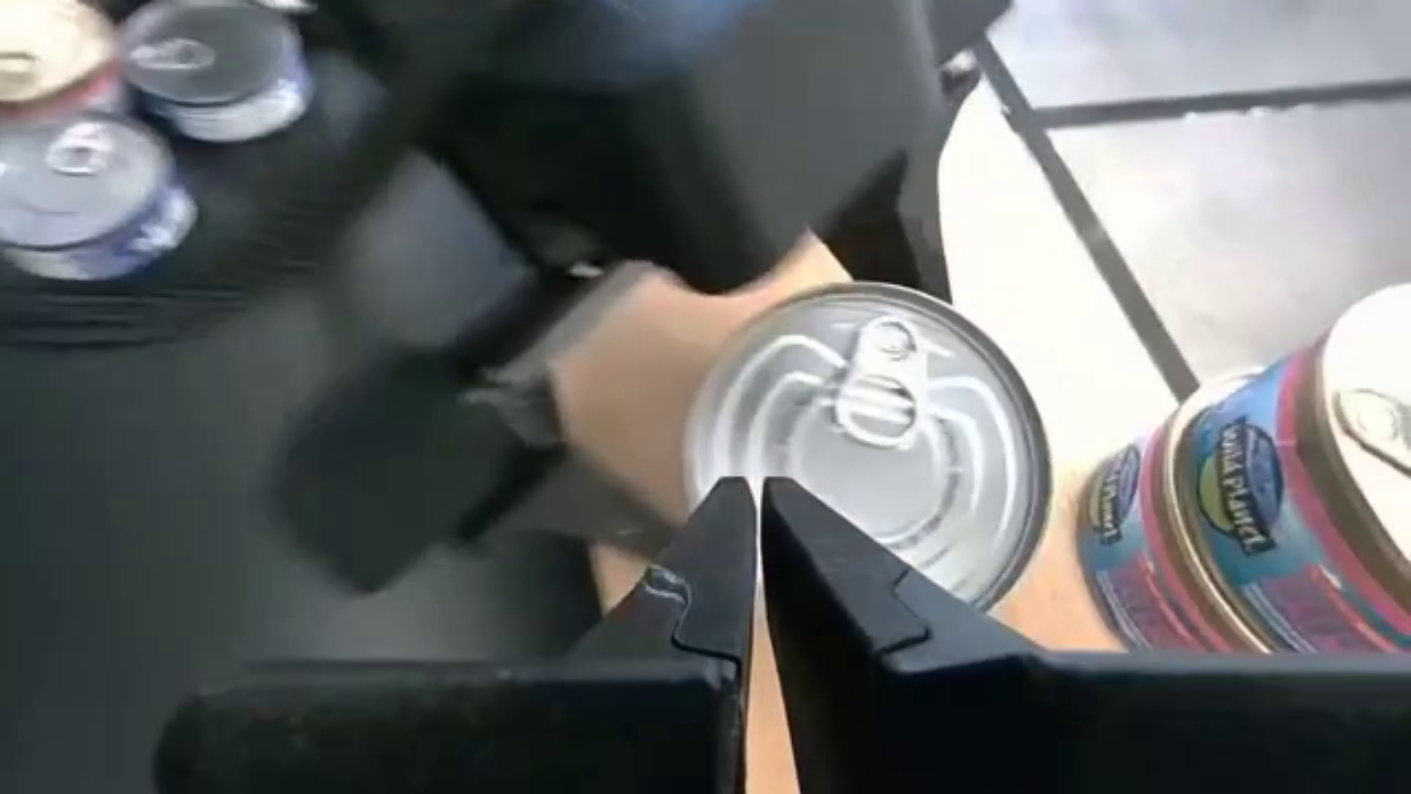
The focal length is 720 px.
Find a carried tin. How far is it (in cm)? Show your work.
Pixel: (95, 201)
Opposite edges: (98, 115), (98, 279)
Size in the image = 279 - 115 = 164 px
Real size ≈ 8.5 cm
Distance = focal length · real size / size in the image = 720 · 8.5 / 164 = 37.3 cm
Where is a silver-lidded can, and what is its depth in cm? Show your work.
Pixel: (865, 400)
Opposite edges: (717, 364), (1048, 486)
Size in the image = √((1048 - 717)² + (486 - 364)²) = 353 px
Real size ≈ 8.5 cm
Distance = focal length · real size / size in the image = 720 · 8.5 / 353 = 17.3 cm
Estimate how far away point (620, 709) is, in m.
0.034
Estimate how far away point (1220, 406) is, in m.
0.173
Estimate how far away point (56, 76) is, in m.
0.356
